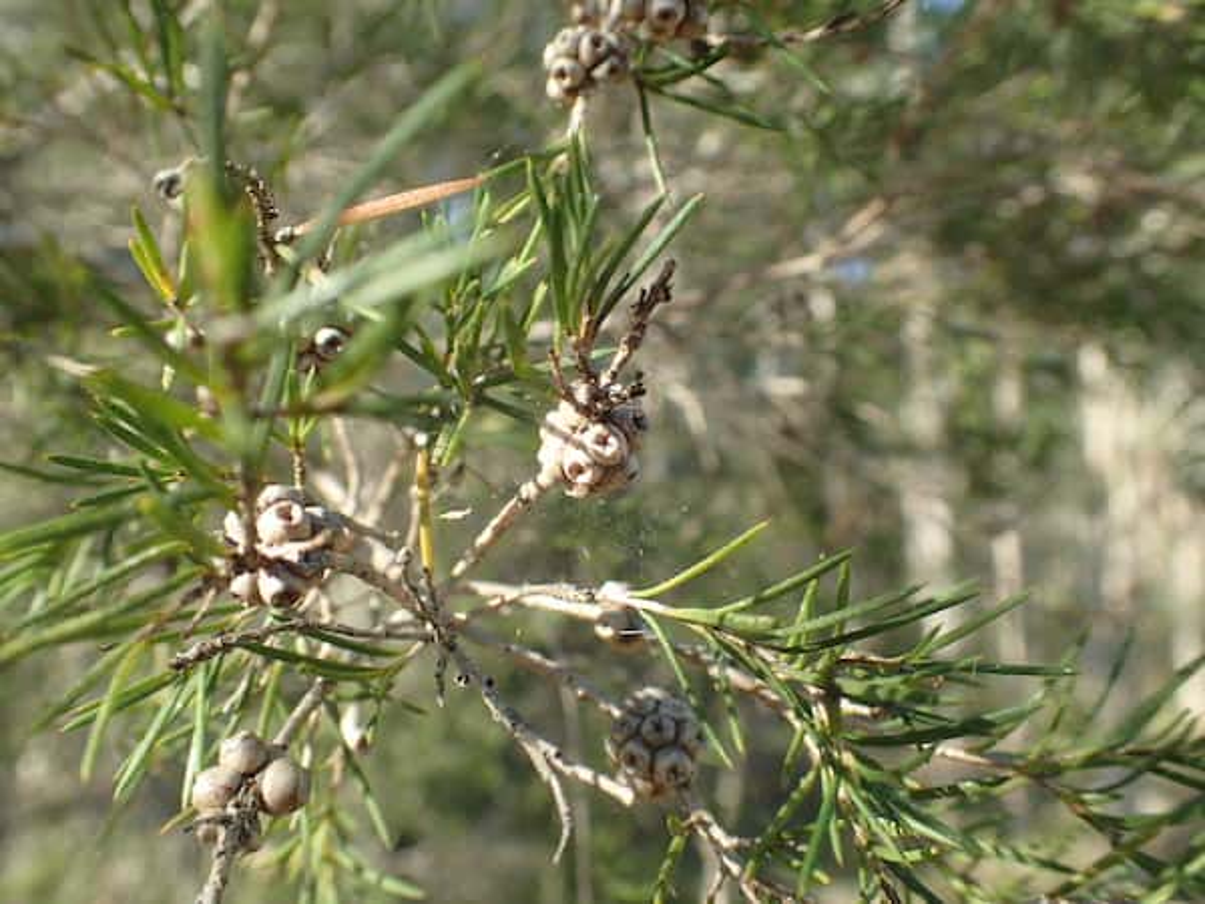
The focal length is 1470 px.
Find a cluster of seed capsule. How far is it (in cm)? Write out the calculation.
Location: (284, 547)
Opposite edges: (237, 597), (320, 507)
Span in pixels = sqrt((320 - 237)^2 + (597 - 507)^2) = 122 px
Real span ≈ 1.2 cm
Depth = focal length * real span / span in pixels = 1470 * 1.2 / 122 = 14.5 cm
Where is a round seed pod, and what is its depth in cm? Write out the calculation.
Location: (655, 742)
Opposite edges: (651, 688), (659, 796)
Span in pixels = sqrt((659 - 651)^2 + (796 - 688)^2) = 108 px
Real span ≈ 1.3 cm
Depth = focal length * real span / span in pixels = 1470 * 1.3 / 108 = 17.7 cm
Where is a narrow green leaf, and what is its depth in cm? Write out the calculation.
Location: (701, 565)
Opposite edges: (639, 597), (768, 525)
Span in pixels = sqrt((768 - 639)^2 + (597 - 525)^2) = 148 px
Real span ≈ 1.5 cm
Depth = focal length * real span / span in pixels = 1470 * 1.5 / 148 = 14.9 cm
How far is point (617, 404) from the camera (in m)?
0.15
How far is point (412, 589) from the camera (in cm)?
16.0
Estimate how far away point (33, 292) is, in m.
0.25
